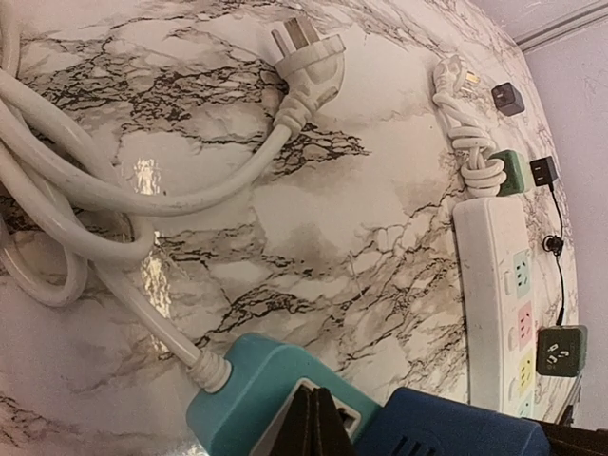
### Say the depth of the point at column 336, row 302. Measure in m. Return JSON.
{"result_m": 0.148}

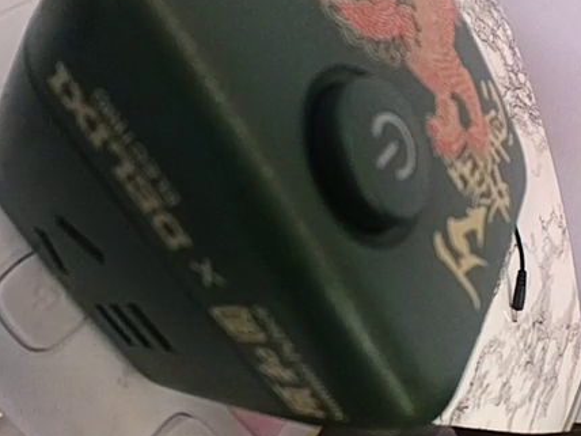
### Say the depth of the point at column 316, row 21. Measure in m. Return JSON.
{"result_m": 0.036}

